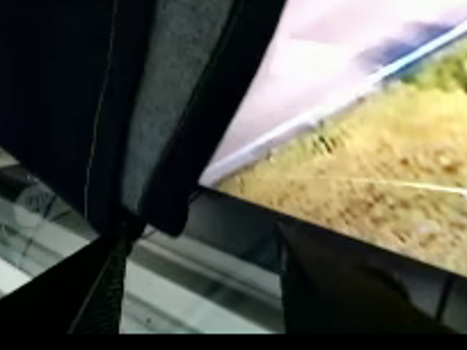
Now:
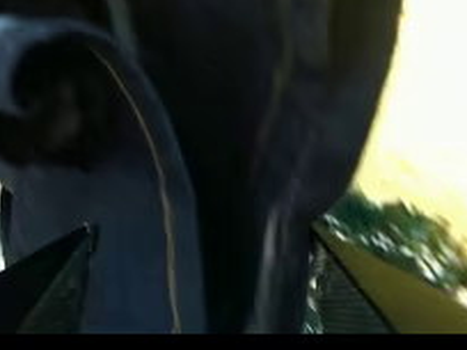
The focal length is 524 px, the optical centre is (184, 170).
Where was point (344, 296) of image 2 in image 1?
on the gripper
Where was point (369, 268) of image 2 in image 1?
on the gripper
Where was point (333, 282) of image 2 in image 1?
on the gripper
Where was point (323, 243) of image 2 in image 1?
on the gripper
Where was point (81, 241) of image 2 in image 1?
on the gripper
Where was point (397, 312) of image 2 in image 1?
on the gripper
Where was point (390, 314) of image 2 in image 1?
on the gripper
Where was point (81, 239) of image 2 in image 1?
on the gripper
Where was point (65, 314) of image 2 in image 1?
on the gripper
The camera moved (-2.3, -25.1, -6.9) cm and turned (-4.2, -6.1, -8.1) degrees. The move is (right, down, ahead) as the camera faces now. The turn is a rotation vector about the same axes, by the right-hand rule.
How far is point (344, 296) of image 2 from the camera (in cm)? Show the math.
In image 1: it moves with the camera, so can't triangulate
Depth by eye: about 13.6 cm
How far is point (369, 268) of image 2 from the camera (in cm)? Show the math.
In image 1: it moves with the camera, so can't triangulate
Depth by eye: about 12.9 cm
